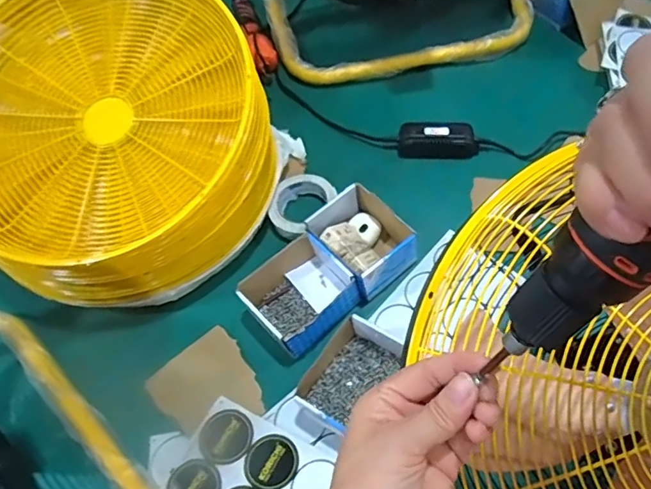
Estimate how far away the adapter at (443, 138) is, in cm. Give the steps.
Opposite edges: (397, 140), (479, 142)
Real span ≈ 14.0 cm
Span in the image = √((479 - 397)² + (142 - 140)²) = 82 px
Focal length ≈ 490 px
Depth = focal length × real span / span in the image = 490 × 14.0 / 82 = 83.7 cm
